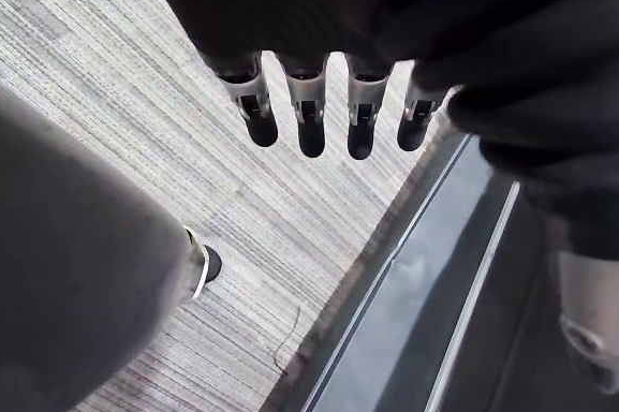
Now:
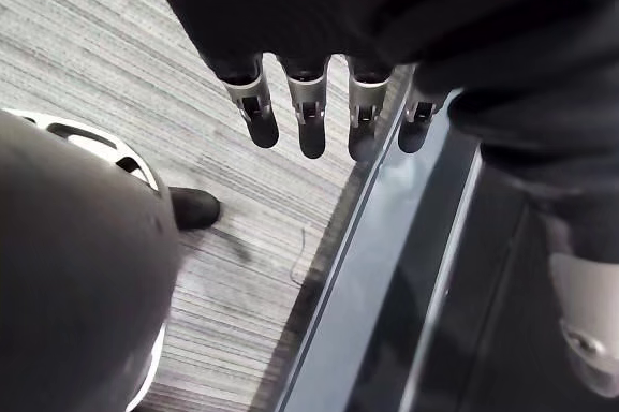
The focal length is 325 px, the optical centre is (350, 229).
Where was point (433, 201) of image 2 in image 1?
[438, 305]
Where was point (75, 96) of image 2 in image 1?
[109, 127]
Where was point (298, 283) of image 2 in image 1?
[280, 368]
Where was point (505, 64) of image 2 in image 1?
on the gripper
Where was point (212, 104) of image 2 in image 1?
[242, 166]
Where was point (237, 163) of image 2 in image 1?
[250, 226]
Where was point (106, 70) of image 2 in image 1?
[150, 111]
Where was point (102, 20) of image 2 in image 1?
[161, 68]
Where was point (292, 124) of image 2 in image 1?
[312, 201]
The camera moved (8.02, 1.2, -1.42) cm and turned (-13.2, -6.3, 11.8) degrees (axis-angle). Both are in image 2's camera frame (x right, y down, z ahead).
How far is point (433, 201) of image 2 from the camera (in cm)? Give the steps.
Same point in image 1: (438, 305)
Lens distortion: small
Corrected for the turn = (438, 305) rotated by (13.2, 6.3, -11.8) degrees = (482, 207)
Disparity in x = 482 - 433 = 49 px
Pixels from centre = 482 - 350 = 132 px
Depth = (focal length * move right - pixels from centre * move ahead) / disparity = (325 * 8.02 - 132 * (-1.42)) / 49 = (2606.5 - (-187.44)) / 49 = 2793.94 / 49 = 57.0 cm
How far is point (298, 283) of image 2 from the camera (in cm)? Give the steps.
Same point in image 1: (280, 368)
Lens distortion: small
Corrected for the turn = (280, 368) rotated by (13.2, 6.3, -11.8) degrees = (340, 292)
Disparity in x = 340 - 298 = 42 px
Pixels from centre = 340 - 350 = -10 px
Depth = (focal length * move right - pixels from centre * move ahead) / disparity = (325 * 8.02 - (-10) * (-1.42)) / 42 = (2606.5 - 14.2) / 42 = 2592.3 / 42 = 61.7 cm
